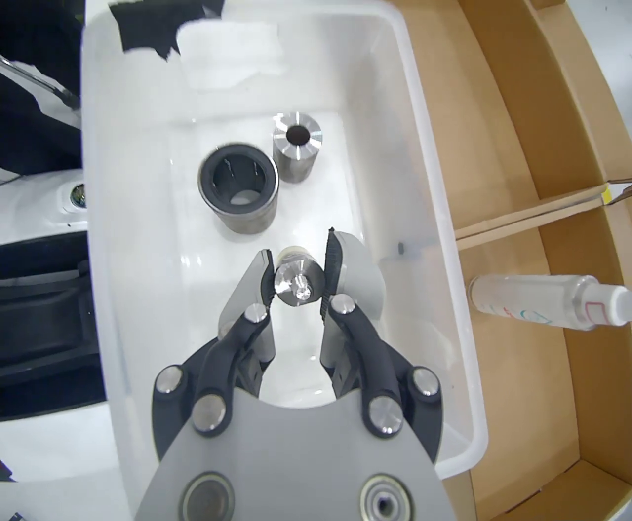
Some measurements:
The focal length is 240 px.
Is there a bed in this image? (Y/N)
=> N
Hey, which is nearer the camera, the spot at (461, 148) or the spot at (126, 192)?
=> the spot at (126, 192)
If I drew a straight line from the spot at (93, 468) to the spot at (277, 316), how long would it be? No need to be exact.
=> 492 millimeters
